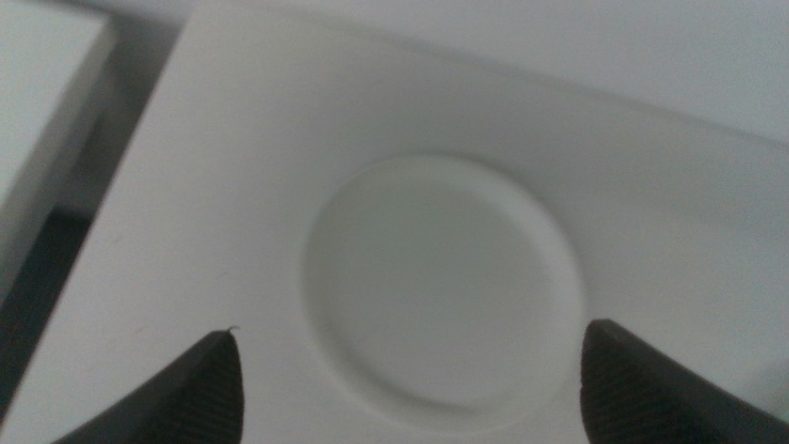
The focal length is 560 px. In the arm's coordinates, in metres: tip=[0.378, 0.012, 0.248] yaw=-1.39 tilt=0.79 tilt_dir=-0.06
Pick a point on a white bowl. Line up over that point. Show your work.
White bowl: at (440, 290)
Where the gripper would land: (313, 429)
Gap right in the picture ≈ 0.086 m
Gap up in the picture ≈ 0.090 m
Picture right, in the arm's axes = (cos(yaw), sin(yaw)) = (cos(-1.39), sin(-1.39)) = (0.180, -0.984)
Picture up, in the arm's axes = (-sin(yaw), cos(yaw)) = (0.984, 0.180)
Move = gap right · picture right + gap up · picture up = 0.086 · (0.180, -0.984) + 0.090 · (0.984, 0.180) = (0.104, -0.068) m
Target = tip + move = (0.378, 0.012) + (0.104, -0.068) = (0.482, -0.056) m
Distance to move = √(0.104² + (-0.068)²) = 0.124 m
Already lined up (within 0.02 m)? 0.124 ≥ 0.02, so no
